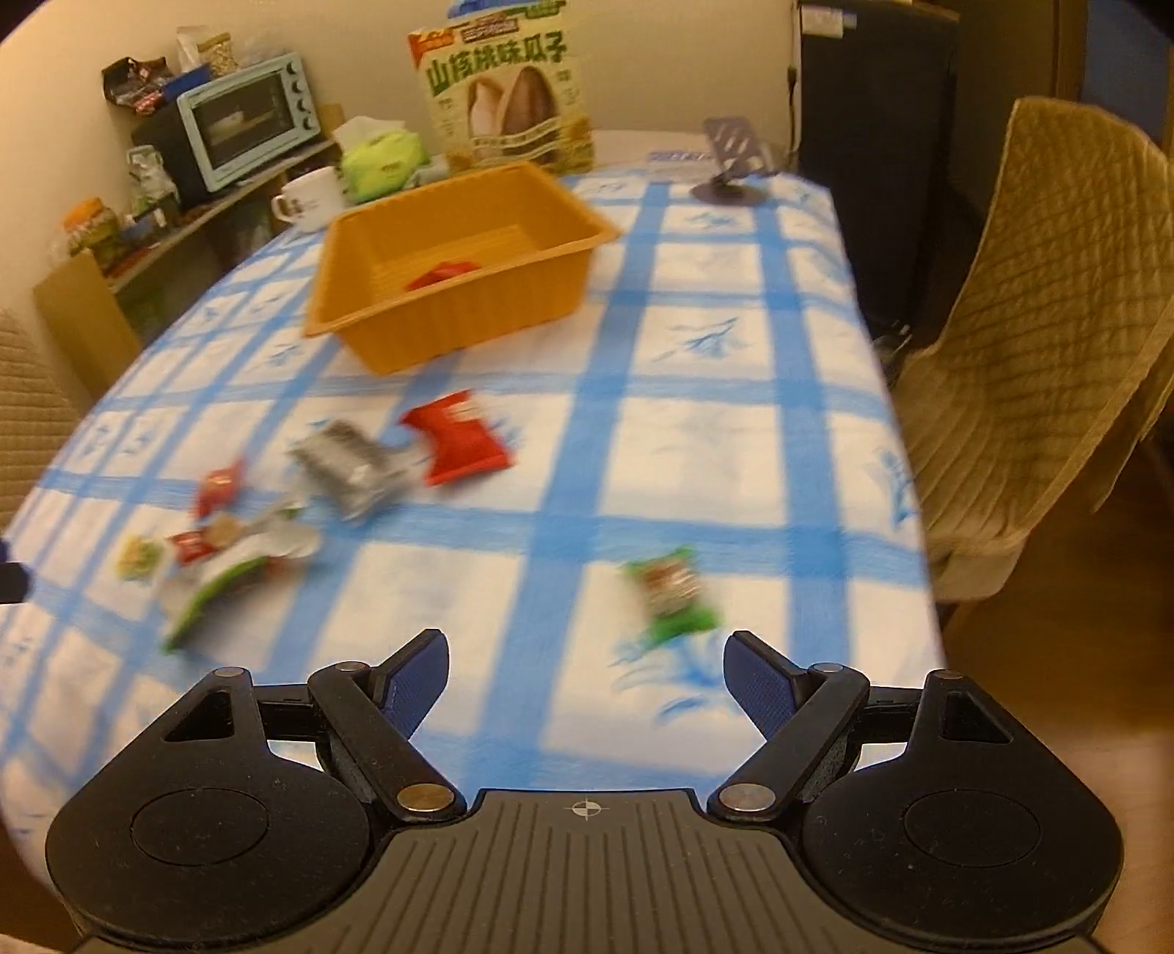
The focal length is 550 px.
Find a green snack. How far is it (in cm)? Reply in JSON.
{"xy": [670, 581], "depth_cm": 22.0}
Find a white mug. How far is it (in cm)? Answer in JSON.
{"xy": [312, 200], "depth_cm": 62.3}
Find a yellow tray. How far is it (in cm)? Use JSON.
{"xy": [511, 220], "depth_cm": 51.4}
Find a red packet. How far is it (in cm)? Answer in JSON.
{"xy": [467, 448], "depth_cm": 28.2}
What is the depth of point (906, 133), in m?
0.69
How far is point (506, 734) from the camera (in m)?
0.20
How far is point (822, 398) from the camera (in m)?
0.30
